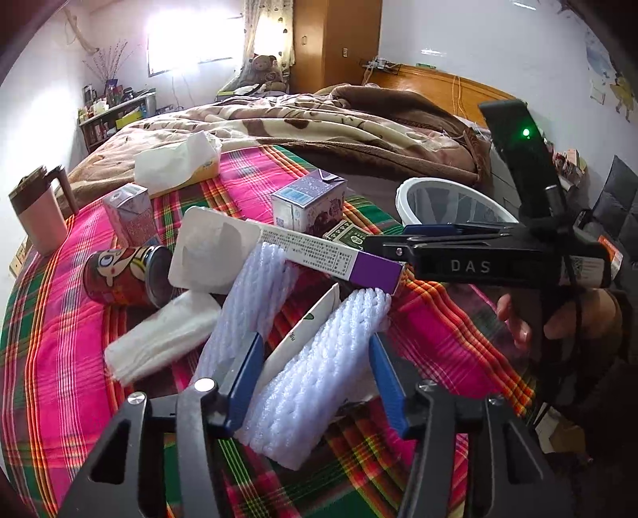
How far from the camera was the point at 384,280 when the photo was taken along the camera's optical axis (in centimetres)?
14.7

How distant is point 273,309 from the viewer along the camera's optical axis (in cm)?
15.7

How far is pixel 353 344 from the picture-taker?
0.387ft

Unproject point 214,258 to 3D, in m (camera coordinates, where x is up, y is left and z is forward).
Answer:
(0.012, 0.075, 0.172)

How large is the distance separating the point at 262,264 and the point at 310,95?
166.8cm

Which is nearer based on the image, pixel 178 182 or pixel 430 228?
pixel 430 228

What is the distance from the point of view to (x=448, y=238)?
0.406 feet

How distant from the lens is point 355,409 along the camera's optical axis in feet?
0.441

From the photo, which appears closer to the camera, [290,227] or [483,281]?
[483,281]

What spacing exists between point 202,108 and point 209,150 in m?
1.040

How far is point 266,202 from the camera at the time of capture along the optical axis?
285 millimetres

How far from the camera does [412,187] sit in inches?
13.77

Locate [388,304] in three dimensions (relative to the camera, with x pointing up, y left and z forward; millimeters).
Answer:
(-18, -44, 143)

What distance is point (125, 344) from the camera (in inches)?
5.16

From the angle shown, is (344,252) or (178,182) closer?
(344,252)

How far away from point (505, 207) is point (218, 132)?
1.143 metres

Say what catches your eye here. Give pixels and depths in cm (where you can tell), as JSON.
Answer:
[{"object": "purple carton", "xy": [308, 201], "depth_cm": 19.9}, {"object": "plaid cloth", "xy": [71, 359]}, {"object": "white foam fruit net", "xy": [315, 370]}]

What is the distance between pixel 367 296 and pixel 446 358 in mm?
85
